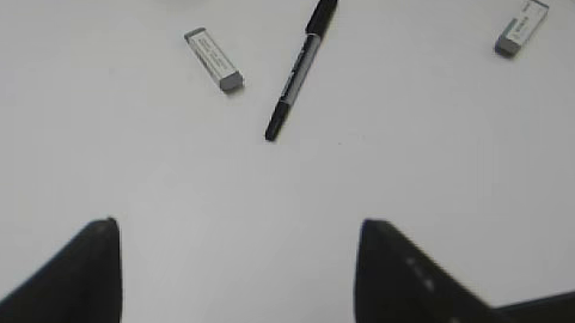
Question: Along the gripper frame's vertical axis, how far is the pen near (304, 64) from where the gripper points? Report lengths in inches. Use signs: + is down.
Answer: 2

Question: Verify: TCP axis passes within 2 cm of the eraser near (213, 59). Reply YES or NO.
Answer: NO

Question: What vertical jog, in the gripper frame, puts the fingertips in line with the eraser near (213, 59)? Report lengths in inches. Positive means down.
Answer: 2

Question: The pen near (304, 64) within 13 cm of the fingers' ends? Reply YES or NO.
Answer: NO

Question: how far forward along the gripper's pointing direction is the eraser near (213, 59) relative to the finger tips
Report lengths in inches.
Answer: 12

